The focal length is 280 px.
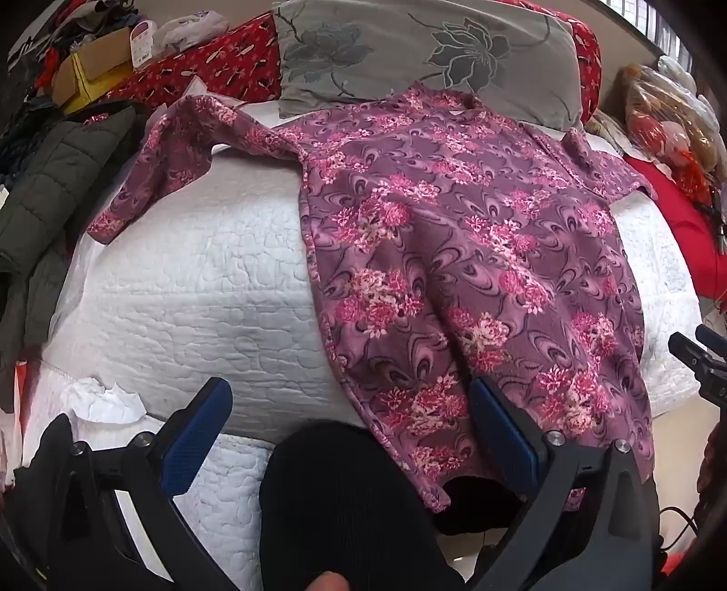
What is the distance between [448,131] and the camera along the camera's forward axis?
327 mm

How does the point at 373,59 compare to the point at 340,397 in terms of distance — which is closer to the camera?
the point at 340,397

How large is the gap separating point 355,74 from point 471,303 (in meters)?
0.432

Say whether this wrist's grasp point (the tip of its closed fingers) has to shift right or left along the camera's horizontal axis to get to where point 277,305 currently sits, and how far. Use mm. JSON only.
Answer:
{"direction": "left", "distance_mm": 62}

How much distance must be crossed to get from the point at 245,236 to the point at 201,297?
0.237 feet

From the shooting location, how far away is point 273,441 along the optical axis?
0.231 m

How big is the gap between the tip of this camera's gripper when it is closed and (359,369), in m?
0.077

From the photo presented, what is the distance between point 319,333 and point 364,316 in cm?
3.9

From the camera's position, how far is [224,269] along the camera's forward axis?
24.0 centimetres

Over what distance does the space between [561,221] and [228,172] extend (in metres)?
0.400

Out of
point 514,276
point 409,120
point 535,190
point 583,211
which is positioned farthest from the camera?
point 409,120

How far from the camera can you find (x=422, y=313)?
0.203 metres

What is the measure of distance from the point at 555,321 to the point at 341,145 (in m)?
0.290

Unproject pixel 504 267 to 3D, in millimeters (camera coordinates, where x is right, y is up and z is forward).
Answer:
(116, 23, 191)

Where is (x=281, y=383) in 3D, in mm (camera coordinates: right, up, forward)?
(-60, -71, 219)

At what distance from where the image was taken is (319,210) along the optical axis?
250 mm

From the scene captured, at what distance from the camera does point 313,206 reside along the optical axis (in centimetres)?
25.3

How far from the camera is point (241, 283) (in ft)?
0.765

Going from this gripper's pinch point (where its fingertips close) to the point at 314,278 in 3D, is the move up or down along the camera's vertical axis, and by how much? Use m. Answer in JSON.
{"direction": "up", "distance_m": 0.050}

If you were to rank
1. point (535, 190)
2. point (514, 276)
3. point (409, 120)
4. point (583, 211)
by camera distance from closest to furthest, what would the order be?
1. point (514, 276)
2. point (583, 211)
3. point (535, 190)
4. point (409, 120)

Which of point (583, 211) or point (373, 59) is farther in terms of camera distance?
point (373, 59)

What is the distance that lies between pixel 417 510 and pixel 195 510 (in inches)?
7.69

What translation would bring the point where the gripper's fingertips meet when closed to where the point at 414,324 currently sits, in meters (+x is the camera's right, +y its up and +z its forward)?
(0.045, 0.015, 0.072)

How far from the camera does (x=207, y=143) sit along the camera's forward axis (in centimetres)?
28.1

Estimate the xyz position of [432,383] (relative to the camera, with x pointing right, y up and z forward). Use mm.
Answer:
(62, -67, 204)

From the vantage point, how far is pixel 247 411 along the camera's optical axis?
22.3 centimetres
